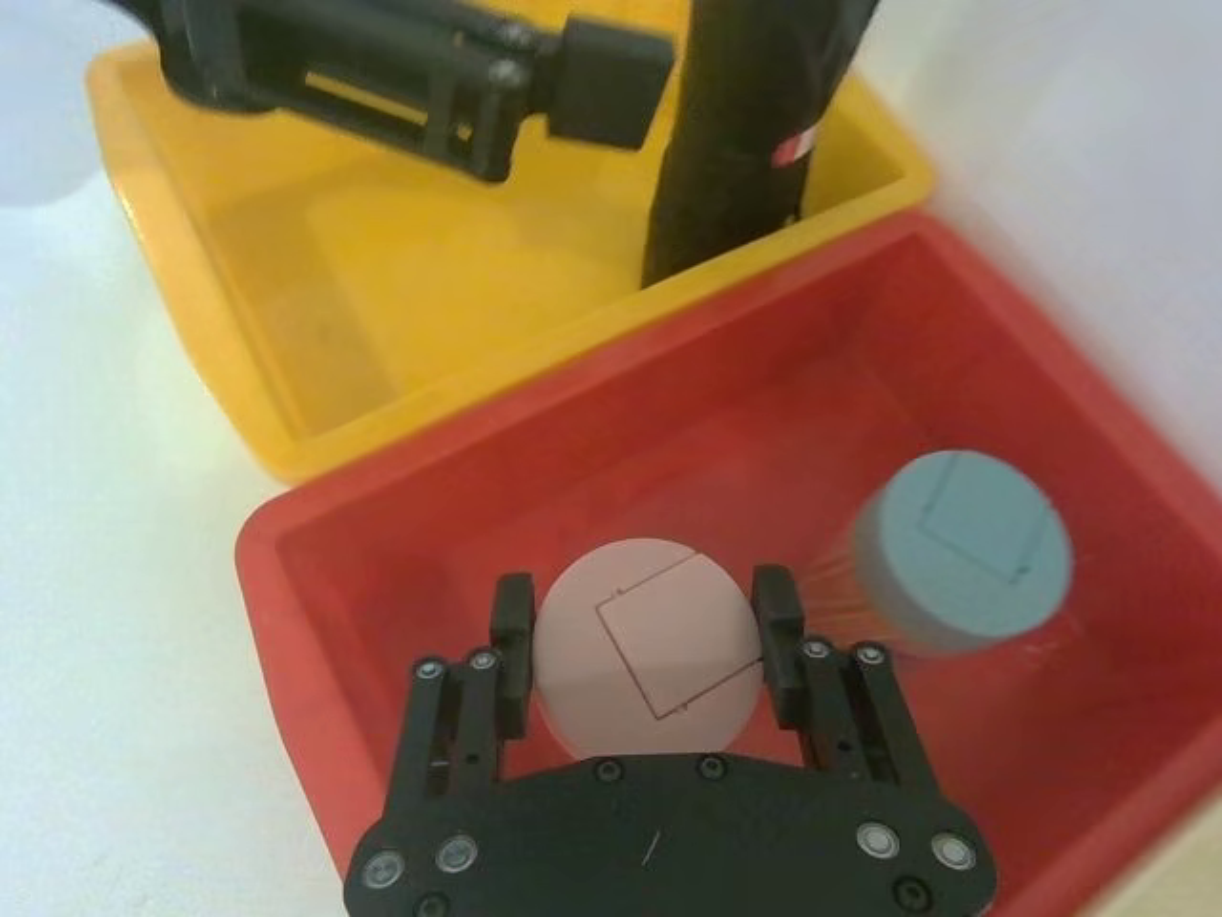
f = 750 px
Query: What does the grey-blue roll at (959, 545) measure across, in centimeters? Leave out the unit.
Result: 4.8
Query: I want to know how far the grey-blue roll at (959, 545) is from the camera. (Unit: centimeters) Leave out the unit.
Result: 18.5
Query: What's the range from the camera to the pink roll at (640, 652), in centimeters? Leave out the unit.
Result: 16.5
